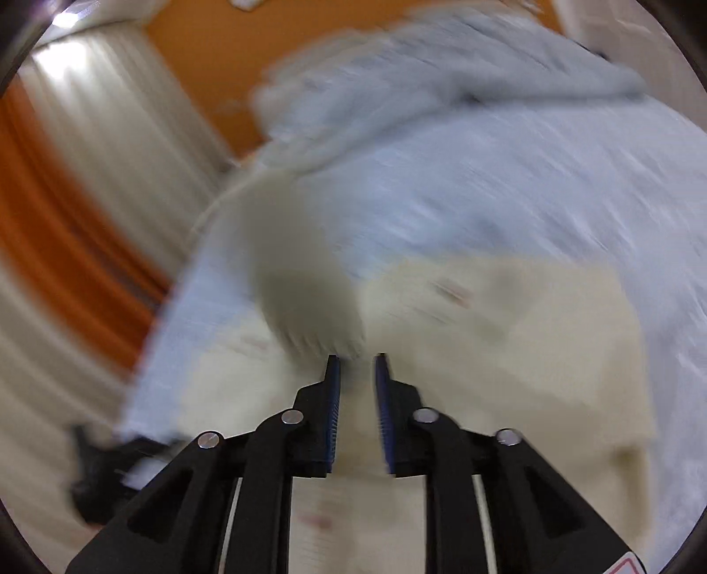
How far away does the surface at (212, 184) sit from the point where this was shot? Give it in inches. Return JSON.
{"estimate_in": 60.5}
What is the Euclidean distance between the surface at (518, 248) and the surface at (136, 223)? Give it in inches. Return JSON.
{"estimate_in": 59.7}
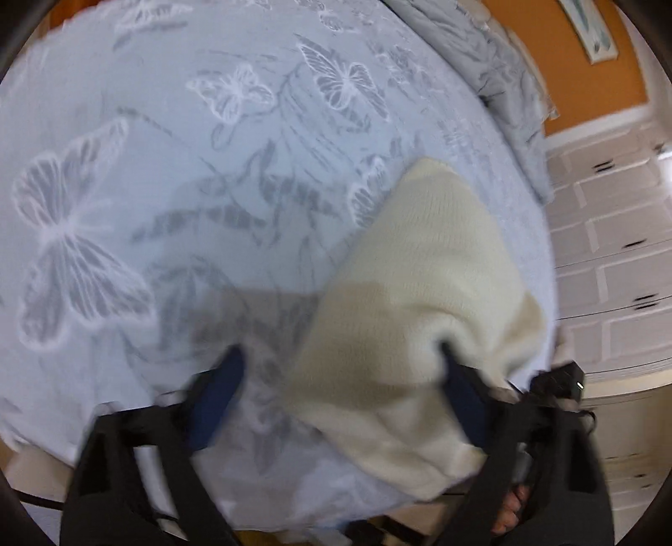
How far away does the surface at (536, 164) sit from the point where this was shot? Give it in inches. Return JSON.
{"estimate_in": 39.8}
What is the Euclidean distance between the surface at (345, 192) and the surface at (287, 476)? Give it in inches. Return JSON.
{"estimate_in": 8.3}
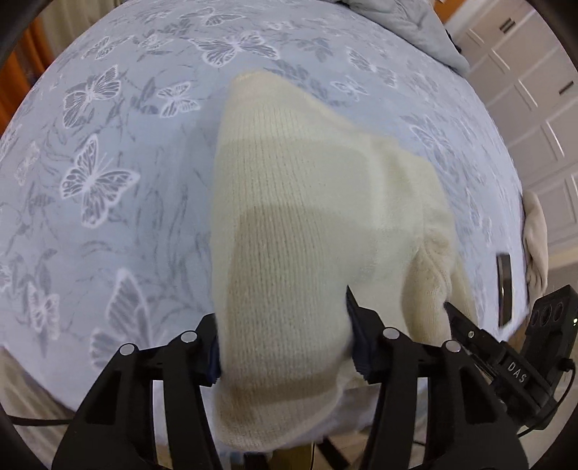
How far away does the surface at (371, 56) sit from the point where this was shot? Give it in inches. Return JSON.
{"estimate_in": 14.6}
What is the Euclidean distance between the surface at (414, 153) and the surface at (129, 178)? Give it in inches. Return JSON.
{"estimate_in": 15.0}
